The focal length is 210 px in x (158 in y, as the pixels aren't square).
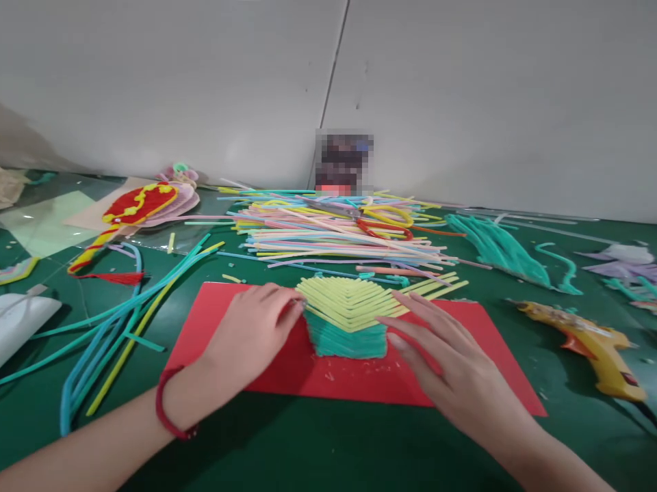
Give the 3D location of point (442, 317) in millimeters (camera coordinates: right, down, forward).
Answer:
(104, 89, 228)

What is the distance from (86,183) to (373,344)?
27.70 inches

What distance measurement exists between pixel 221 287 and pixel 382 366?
9.21 inches

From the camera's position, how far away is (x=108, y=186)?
1.254 ft

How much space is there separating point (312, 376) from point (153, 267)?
29.4 cm

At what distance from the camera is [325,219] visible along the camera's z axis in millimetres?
380

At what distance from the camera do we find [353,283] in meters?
0.32

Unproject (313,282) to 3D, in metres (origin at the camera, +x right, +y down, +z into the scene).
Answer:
(-0.024, 0.069, 0.306)

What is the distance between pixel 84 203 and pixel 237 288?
42.0cm

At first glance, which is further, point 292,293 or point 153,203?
point 153,203

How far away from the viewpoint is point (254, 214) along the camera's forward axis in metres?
0.35

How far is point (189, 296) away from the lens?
0.26 metres

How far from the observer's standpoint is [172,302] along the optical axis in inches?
9.72

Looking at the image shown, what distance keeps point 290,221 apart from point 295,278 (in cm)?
12.8

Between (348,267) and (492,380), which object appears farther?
(348,267)

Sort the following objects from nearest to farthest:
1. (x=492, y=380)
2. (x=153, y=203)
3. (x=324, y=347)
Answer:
(x=492, y=380)
(x=324, y=347)
(x=153, y=203)

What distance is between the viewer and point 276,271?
1.052 ft

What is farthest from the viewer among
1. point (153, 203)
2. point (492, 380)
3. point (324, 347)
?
point (153, 203)

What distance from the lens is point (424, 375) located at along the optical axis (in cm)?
19.9

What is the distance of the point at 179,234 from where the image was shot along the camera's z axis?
0.34m

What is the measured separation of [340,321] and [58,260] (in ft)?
1.46

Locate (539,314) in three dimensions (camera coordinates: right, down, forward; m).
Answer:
(0.276, 0.123, 0.355)
